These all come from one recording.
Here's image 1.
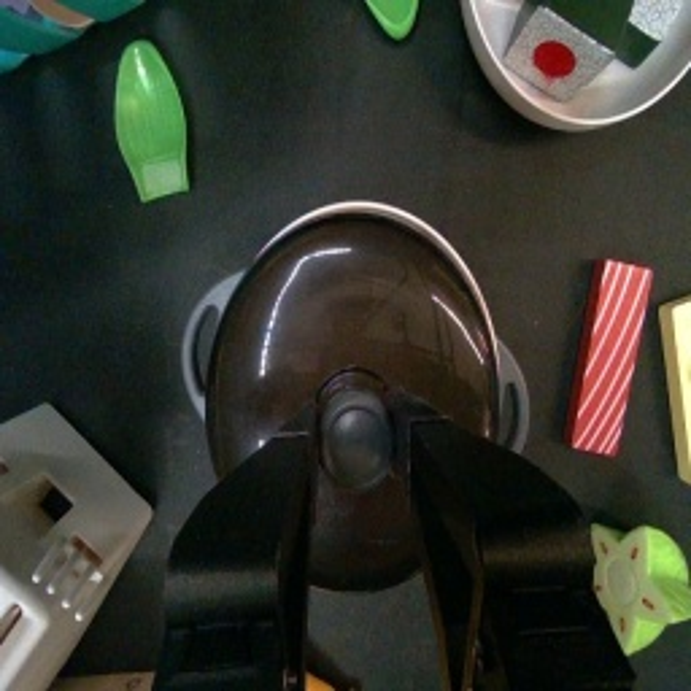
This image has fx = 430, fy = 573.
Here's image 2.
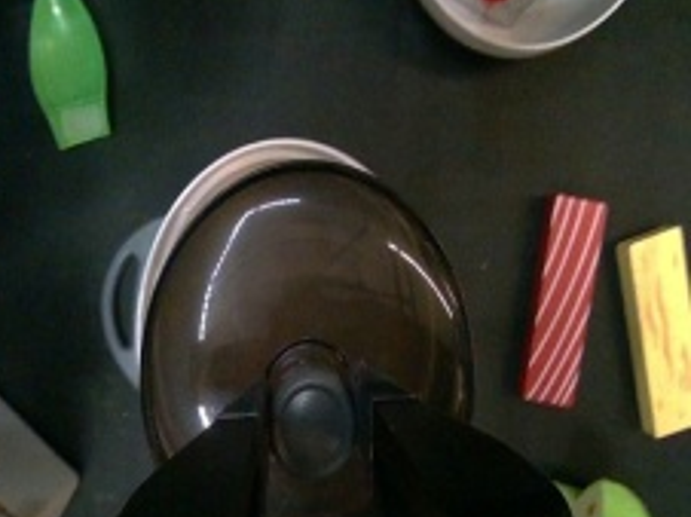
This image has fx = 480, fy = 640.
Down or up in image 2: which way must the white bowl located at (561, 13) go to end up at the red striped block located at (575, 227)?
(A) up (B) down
(B)

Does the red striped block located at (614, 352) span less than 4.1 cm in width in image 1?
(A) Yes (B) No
(A)

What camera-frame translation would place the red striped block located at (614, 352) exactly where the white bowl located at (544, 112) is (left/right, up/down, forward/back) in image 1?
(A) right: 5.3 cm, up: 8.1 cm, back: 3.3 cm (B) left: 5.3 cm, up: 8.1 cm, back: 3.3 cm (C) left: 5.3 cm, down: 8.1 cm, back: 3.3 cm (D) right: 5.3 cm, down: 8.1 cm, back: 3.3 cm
(B)

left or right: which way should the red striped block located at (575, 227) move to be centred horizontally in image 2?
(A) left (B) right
(A)

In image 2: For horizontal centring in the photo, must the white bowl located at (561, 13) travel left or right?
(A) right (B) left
(B)

